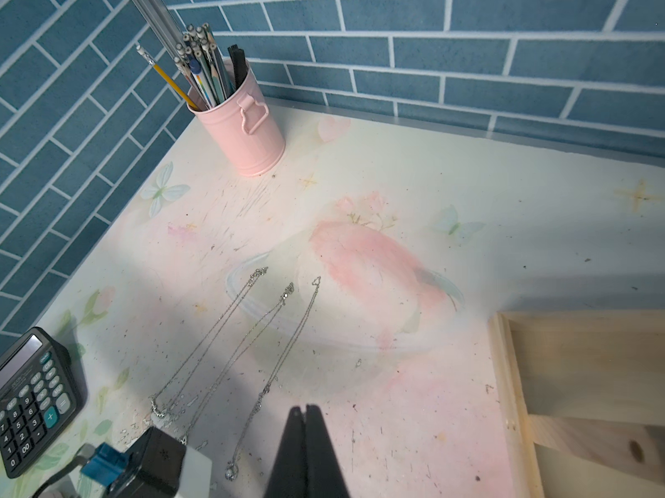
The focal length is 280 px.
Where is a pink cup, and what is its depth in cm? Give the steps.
Position in the image: (240, 125)
Edges: (228, 98), (277, 161)
Apparent span = √((277 − 228)² + (161 − 98)²) = 80 px
True span ≈ 11.2 cm
Depth = focal length × true span / apparent span = 280 × 11.2 / 80 = 39.2 cm
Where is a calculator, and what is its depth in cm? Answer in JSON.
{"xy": [30, 395], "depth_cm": 38.3}
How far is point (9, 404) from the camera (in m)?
0.39
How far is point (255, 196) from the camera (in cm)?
42.4
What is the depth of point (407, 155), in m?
0.36
